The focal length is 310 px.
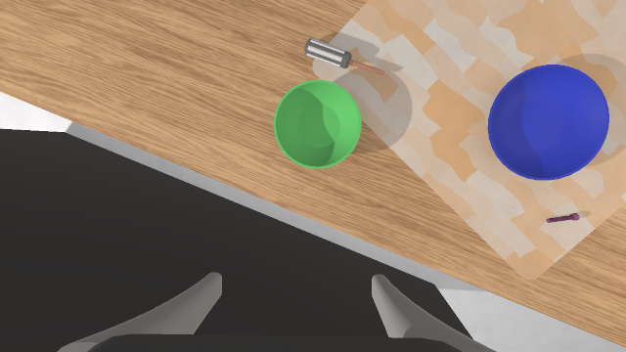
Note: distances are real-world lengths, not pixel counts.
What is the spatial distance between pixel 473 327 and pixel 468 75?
1299 mm

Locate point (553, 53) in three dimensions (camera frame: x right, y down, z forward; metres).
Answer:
(0.304, -0.156, 0.387)

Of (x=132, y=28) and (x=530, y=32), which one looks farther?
(x=132, y=28)

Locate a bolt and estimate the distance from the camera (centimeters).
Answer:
(563, 218), 39.8 centimeters

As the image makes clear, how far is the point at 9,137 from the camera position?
3.498 feet

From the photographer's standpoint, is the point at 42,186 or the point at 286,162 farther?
the point at 42,186

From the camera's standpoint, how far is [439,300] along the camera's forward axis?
1.14 metres

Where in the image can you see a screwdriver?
(335, 56)

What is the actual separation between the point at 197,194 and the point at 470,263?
1.08m

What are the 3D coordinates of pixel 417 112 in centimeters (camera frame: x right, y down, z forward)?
(13.9, -8.4, 40.7)

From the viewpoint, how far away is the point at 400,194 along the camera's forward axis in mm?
419

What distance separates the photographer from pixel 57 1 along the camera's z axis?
1.416 ft

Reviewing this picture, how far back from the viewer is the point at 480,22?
1.281 feet

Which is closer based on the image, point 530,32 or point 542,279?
point 530,32

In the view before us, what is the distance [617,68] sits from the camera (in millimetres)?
383

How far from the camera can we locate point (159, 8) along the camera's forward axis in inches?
16.58

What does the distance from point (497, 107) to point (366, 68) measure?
0.17 metres

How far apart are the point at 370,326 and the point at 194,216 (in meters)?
0.64

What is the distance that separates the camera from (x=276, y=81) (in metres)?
0.42

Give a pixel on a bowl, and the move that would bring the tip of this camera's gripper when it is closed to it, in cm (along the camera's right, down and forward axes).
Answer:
(317, 124), offset (1.4, -12.5, 26.2)
